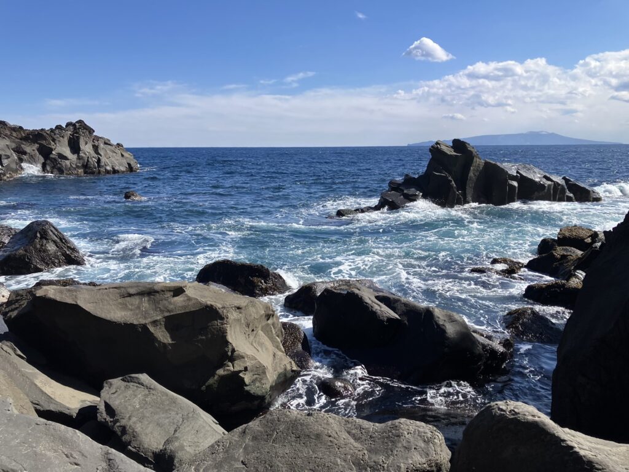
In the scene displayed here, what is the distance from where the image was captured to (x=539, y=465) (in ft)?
13.2

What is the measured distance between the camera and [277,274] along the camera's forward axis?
47.9ft

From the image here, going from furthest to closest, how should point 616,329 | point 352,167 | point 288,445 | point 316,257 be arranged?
1. point 352,167
2. point 316,257
3. point 616,329
4. point 288,445

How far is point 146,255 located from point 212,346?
40.3ft

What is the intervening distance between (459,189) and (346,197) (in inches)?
342

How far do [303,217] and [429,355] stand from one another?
1956cm

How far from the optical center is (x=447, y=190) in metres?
31.4

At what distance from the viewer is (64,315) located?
7.45m

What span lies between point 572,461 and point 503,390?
538cm

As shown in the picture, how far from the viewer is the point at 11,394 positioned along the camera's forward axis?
19.3 feet

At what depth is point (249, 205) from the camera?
32.8 m

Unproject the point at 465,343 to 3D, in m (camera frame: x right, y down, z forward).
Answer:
(2.77, 1.96, 9.20)

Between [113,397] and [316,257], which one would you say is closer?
[113,397]

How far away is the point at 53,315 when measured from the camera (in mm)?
7492

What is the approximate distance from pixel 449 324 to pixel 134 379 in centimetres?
563

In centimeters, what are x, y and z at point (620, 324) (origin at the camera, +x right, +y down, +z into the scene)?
(361, 105, 593)

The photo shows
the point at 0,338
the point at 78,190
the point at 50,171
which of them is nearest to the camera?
the point at 0,338

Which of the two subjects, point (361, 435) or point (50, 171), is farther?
point (50, 171)

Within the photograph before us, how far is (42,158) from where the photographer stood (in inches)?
2210

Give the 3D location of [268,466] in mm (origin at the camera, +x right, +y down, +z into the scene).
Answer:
(-428, 2159, 4711)

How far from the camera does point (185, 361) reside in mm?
7328

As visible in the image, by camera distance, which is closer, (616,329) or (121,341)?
(616,329)

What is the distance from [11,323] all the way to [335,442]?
5.63 metres
